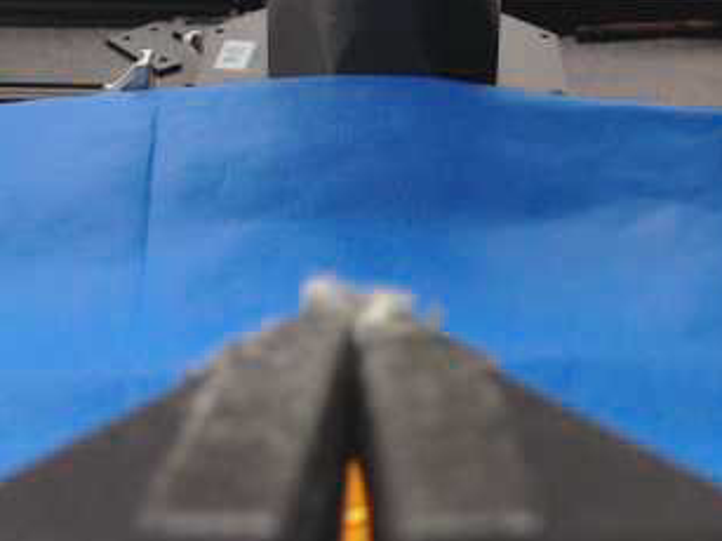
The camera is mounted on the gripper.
[INFO] Distance (point 471,1, point 532,149) (inches): 3.2
[INFO] farther one between point 276,114 and point 687,445: point 276,114
[INFO] Euclidean point 276,114–point 462,189 (inches): 4.3
[INFO] far object point 659,379 vs point 471,1: point 471,1
[INFO] depth to point 146,370 (inches): 25.5
[INFO] lens-to-point 462,189 distance (inches): 29.7
[INFO] true distance point 687,445 to point 659,379 (inches): 1.7
[INFO] distance camera to point 532,149 (inches): 30.6
